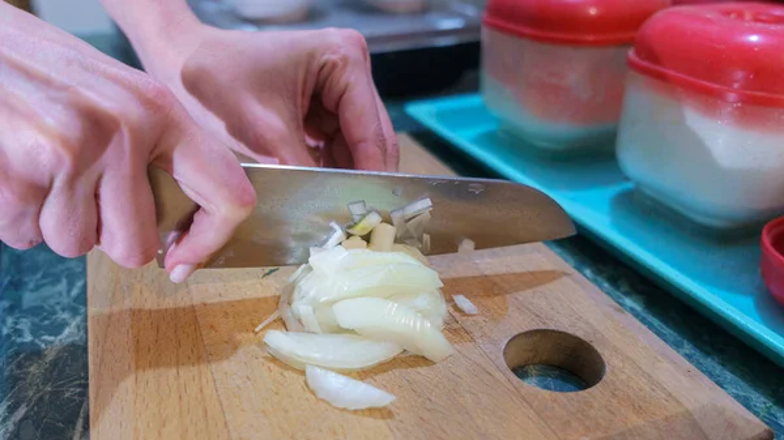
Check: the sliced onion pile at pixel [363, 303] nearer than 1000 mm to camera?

Yes.

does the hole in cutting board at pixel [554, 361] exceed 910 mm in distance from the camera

No.

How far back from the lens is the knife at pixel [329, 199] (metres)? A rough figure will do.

0.43 m.

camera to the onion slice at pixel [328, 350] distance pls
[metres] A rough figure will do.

0.40 m.

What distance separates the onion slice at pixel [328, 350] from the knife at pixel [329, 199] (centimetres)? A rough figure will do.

7 cm.

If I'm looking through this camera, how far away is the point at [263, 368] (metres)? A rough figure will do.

0.40 m.

